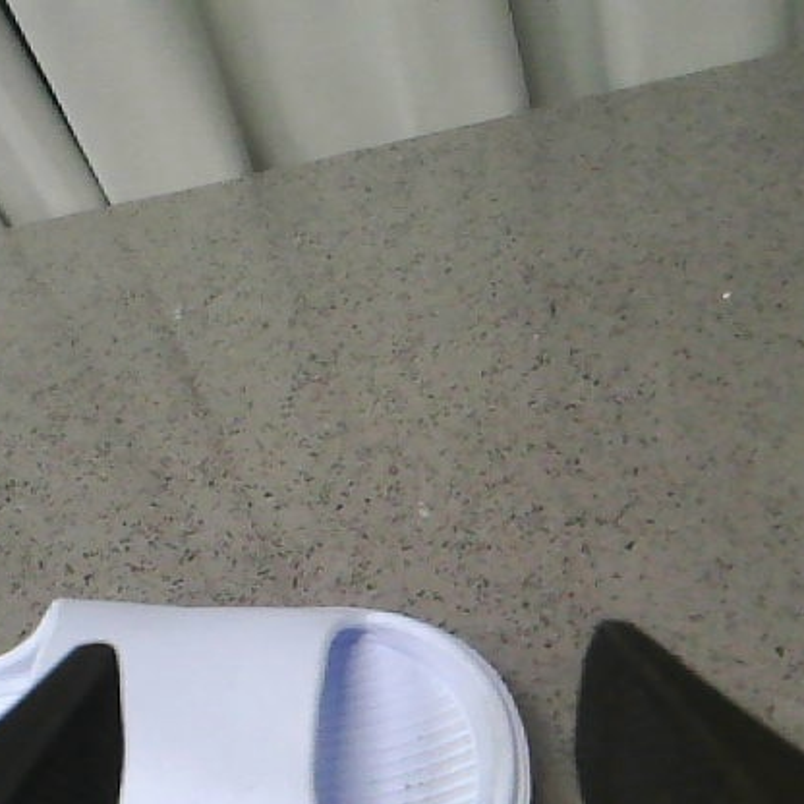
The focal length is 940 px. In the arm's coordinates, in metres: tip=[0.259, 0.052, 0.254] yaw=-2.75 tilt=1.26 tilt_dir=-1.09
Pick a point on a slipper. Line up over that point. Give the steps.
Slipper: pixel (327, 768)
Spot straight below the gripper: below the image
Offset right in the image ≈ -0.040 m
Offset up in the image ≈ 0.061 m
Image right, in the arm's axes = (cos(yaw), sin(yaw)) = (cos(-2.75), sin(-2.75)) = (-0.924, -0.382)
Image up, in the arm's axes = (-sin(yaw), cos(yaw)) = (0.382, -0.924)
Move = offset right * image right + offset up * image up = -0.040 * (-0.924, -0.382) + 0.061 * (0.382, -0.924) = (0.060, -0.041) m
Target = tip + move = (0.259, 0.052) + (0.060, -0.041) = (0.319, 0.011) m
Distance to move = sqrt(0.060^2 + (-0.041)^2) = 0.073 m
Lined up to begin with (within 0.02 m)? 0.073 >= 0.02, so no
